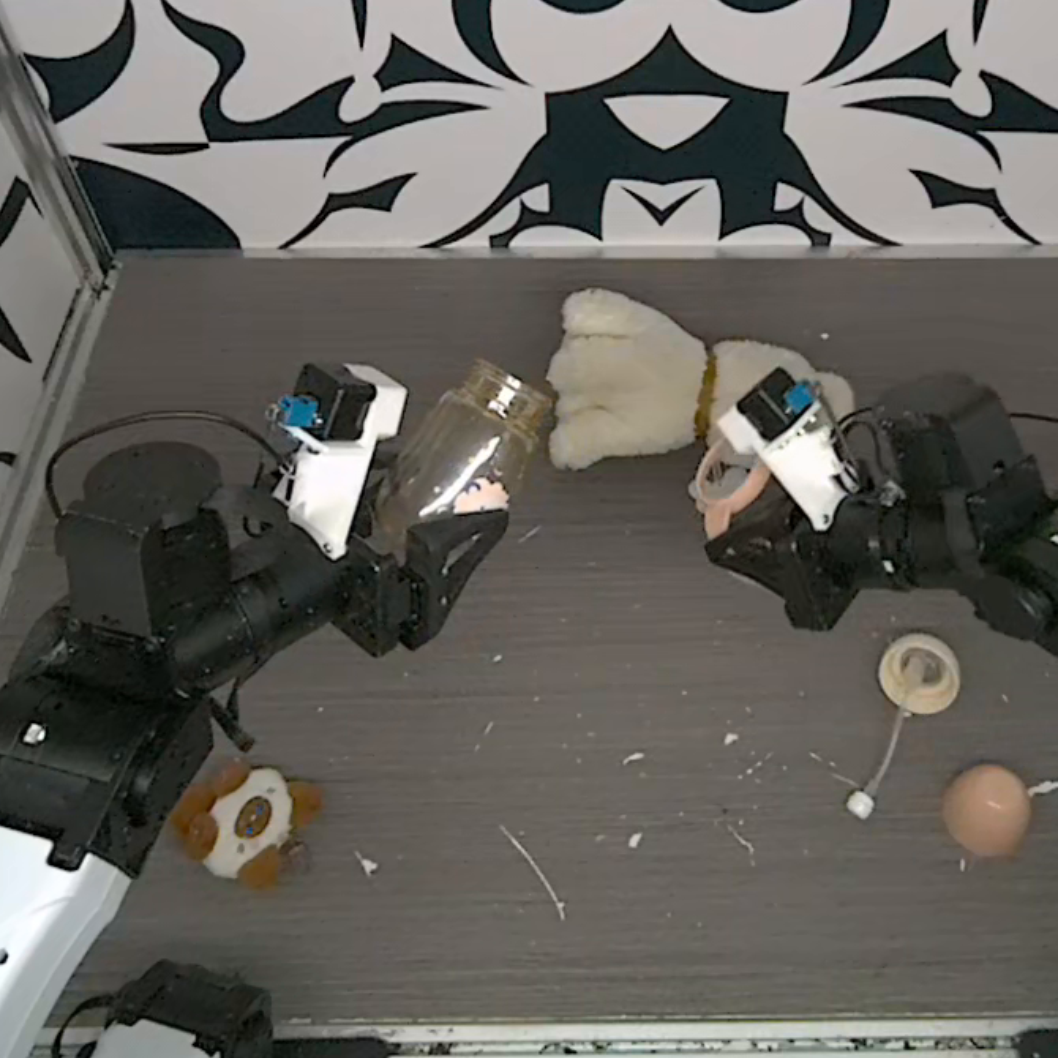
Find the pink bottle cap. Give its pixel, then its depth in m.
(986, 810), 0.841 m
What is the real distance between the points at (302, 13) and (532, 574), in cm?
52.9
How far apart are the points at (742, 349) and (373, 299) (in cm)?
40.2
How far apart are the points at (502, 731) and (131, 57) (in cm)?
68.8
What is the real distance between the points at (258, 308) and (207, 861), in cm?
59.6
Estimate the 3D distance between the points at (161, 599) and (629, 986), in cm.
47.4
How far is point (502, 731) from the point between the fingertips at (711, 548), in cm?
25.0
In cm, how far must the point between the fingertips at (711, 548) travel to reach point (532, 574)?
25.9
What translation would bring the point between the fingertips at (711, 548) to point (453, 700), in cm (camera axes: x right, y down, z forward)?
-19.0, 14.1, 14.9
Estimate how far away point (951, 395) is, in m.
0.63
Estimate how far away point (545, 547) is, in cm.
102.2
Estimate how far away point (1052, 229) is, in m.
1.27
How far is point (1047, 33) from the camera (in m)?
1.09
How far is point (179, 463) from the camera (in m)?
0.53
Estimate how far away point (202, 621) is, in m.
0.56
